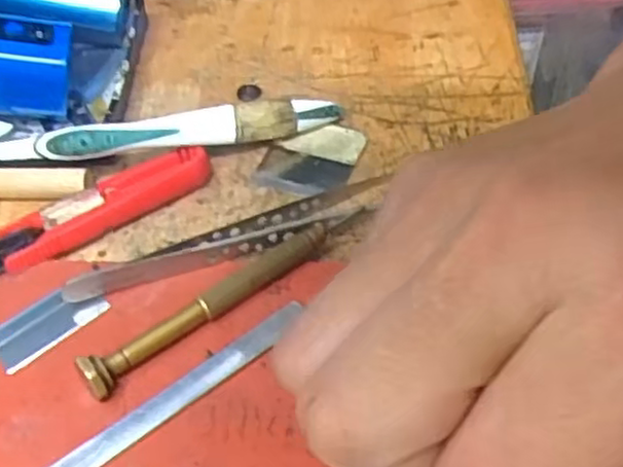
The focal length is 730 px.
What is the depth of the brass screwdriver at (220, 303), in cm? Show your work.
Opposite edges: (78, 370), (365, 207)
True size parallel to the image plane ≈ 10.6 cm
Size in the image = √((365 − 78)² + (370 − 207)²) = 330 px
Depth = focal length × true size / size in the image = 730 × 10.6 / 330 = 23.4 cm
